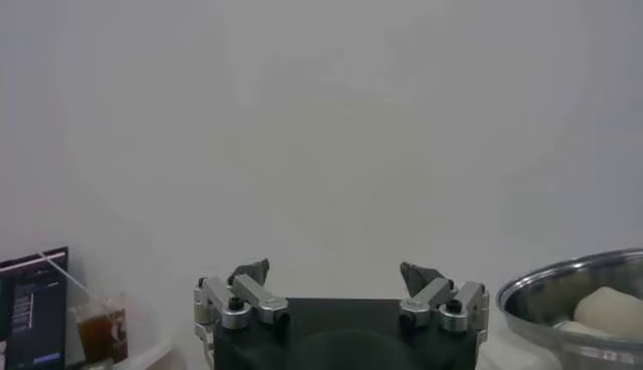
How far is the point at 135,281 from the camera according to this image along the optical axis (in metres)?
0.689

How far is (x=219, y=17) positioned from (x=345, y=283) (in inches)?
23.92

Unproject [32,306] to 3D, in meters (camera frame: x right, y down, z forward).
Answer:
(-0.598, 0.246, 0.674)

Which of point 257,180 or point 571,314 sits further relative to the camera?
point 257,180

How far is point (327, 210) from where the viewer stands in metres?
0.665

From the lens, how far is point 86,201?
2.314ft

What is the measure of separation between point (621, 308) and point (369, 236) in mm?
380

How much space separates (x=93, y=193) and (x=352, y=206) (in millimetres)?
553

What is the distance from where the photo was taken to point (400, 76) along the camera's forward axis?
66.6 centimetres

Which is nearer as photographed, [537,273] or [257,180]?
[537,273]

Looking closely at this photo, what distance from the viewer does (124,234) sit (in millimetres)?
696

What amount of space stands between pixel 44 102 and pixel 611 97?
118.6 centimetres

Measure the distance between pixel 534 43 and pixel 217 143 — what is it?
2.228 feet

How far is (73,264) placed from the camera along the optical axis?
702mm

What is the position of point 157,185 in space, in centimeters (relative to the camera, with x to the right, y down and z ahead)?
(-35.0, -0.2, 69.4)

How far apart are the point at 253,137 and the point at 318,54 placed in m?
0.216

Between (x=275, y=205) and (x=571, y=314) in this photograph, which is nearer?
(x=571, y=314)

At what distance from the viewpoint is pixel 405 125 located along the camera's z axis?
0.661 metres

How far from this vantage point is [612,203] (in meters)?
0.632

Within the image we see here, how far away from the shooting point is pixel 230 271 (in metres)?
0.675

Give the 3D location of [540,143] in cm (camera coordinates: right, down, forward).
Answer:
(42.8, -8.5, 64.6)
